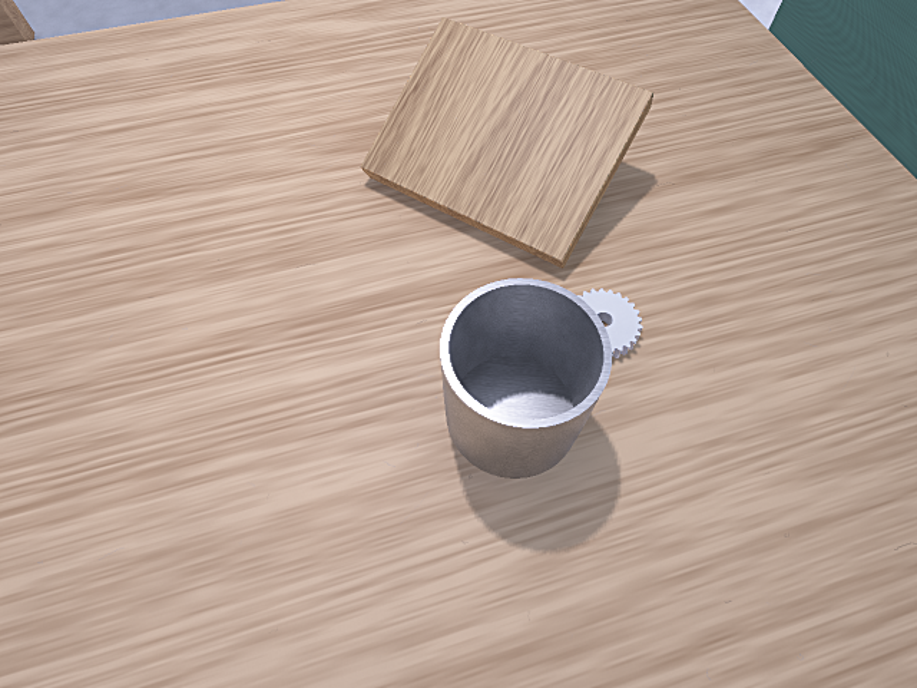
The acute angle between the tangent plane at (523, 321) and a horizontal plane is 89 degrees.
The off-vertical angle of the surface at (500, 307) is 0 degrees.
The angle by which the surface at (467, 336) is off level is 90 degrees.
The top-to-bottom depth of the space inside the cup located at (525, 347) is 6.6 centimetres.
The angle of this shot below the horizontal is 60 degrees.
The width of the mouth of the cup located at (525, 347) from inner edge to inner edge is 6.6 centimetres.
